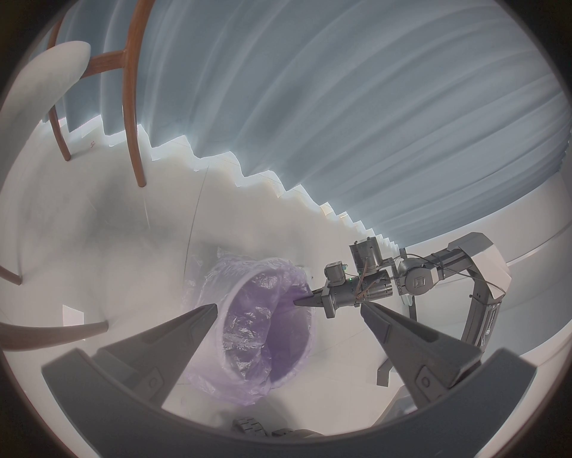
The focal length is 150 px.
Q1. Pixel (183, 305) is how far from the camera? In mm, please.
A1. It's roughly 353 mm from the lens.

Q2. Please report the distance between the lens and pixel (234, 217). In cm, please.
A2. Roughly 55.3 cm from the viewpoint.

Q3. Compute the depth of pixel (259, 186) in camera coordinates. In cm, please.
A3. 67.7 cm.

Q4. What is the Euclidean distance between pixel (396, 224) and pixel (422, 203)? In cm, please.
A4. Approximately 31.2 cm.

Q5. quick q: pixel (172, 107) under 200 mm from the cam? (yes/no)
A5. No.

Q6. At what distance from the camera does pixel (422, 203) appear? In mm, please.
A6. I'd estimate 834 mm.

